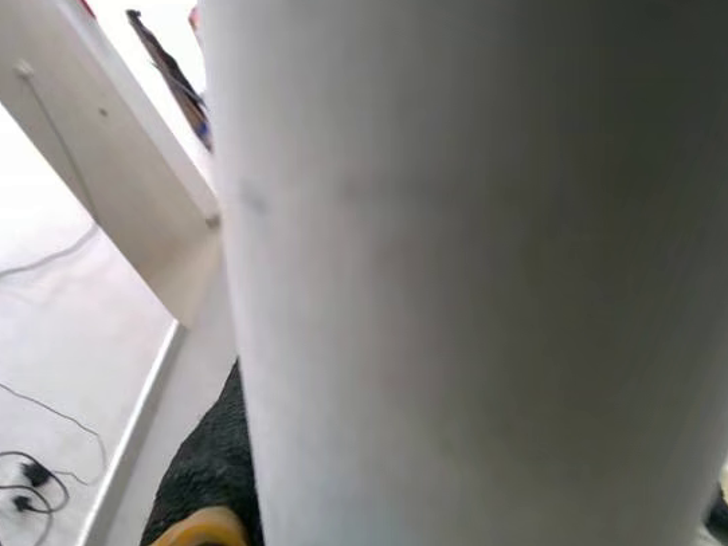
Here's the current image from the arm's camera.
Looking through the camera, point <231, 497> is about 6.7 cm away.
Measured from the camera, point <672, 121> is 4.6 cm away.
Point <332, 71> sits 4.8 cm from the camera.
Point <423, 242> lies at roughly 5.0 cm from the camera.
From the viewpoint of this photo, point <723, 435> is 6.0 cm away.
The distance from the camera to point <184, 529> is 6.2 cm.
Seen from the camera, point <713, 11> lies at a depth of 4.4 cm.
